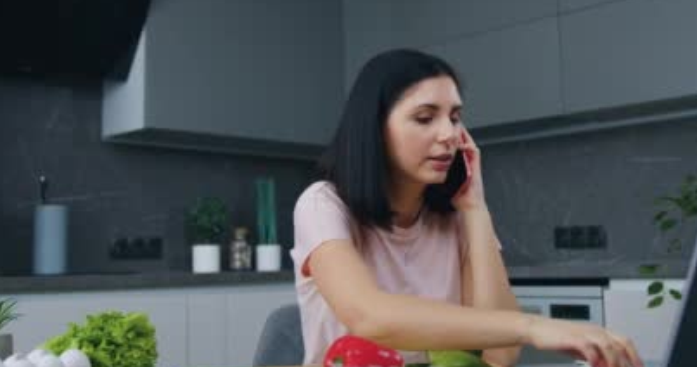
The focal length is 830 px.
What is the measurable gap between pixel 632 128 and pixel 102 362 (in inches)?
107

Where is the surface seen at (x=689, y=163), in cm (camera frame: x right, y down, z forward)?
(130, -8, 312)

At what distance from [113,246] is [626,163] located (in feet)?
6.97

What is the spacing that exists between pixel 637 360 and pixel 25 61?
2.76 meters

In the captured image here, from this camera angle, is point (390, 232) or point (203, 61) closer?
point (390, 232)

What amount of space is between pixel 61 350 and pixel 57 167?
238cm

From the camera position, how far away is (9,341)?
39.8 inches

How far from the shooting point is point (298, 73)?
3719 millimetres

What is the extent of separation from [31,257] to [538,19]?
216 cm

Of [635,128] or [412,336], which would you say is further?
[635,128]

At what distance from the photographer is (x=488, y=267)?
5.28 ft

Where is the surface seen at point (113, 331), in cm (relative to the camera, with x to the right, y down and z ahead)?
(-29, 19, 105)

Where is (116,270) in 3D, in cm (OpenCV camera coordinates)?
(-95, 36, 343)

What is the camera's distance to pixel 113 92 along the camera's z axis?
3.36m

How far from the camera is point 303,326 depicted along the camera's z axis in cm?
162

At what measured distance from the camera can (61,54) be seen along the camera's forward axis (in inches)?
124

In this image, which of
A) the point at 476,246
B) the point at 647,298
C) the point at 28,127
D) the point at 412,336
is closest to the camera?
the point at 412,336

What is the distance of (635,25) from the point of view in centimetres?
293

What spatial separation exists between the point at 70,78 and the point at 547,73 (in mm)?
1907

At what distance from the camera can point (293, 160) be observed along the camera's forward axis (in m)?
4.10

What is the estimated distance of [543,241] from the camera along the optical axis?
11.7 ft

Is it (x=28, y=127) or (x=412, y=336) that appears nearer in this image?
(x=412, y=336)

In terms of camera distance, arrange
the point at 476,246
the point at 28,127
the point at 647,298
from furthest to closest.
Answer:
the point at 28,127, the point at 647,298, the point at 476,246
